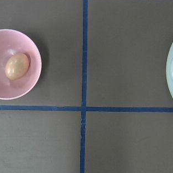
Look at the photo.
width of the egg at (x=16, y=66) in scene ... 6.0 centimetres
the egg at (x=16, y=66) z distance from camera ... 51.1 centimetres
